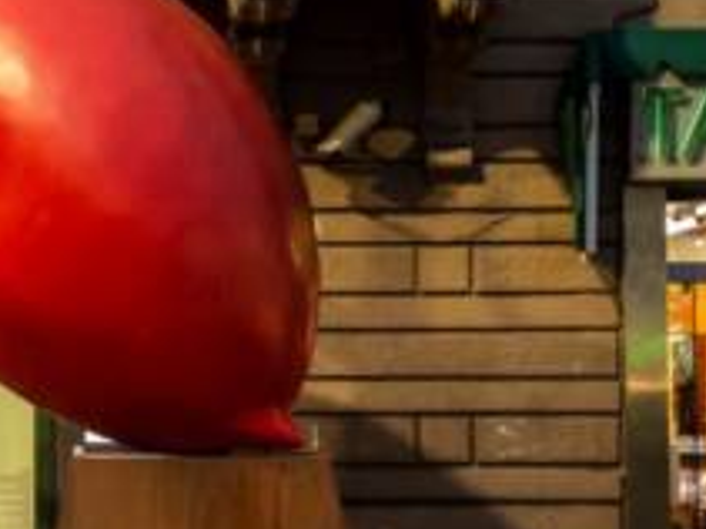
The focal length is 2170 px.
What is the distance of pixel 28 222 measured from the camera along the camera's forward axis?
6.75 m

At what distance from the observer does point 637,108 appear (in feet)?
36.6

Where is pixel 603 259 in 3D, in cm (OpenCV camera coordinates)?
(126, -2, 1120)

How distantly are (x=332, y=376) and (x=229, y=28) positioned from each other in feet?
5.99

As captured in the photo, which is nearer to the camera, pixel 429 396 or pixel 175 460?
pixel 175 460

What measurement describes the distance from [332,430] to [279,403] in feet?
12.1

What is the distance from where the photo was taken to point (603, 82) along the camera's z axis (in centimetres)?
1112

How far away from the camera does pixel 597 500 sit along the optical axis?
439 inches

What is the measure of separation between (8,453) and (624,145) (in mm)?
3515

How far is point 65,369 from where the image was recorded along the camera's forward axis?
693cm

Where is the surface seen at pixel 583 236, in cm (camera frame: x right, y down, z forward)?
(114, -14, 1105)

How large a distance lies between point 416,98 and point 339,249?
2.80 feet

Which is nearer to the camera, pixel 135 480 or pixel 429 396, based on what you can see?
pixel 135 480

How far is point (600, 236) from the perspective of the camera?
36.7 feet

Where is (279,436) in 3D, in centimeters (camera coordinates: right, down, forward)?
(-25, 58, 735)

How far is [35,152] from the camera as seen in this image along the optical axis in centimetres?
675

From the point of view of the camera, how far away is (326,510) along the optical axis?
7.32 meters

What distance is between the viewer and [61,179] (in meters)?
6.74

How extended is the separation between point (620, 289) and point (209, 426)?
174 inches

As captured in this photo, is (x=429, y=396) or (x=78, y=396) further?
(x=429, y=396)

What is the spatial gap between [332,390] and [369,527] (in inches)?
28.0
